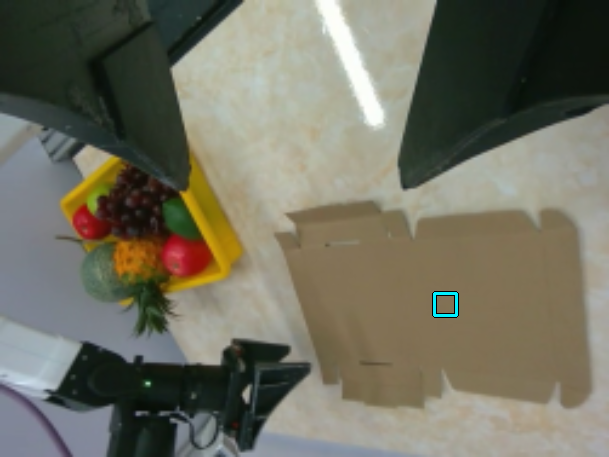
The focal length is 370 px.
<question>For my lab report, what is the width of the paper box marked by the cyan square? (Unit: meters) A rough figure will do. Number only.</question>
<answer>0.36</answer>
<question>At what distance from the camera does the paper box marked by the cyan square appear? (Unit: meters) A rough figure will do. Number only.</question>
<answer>0.46</answer>
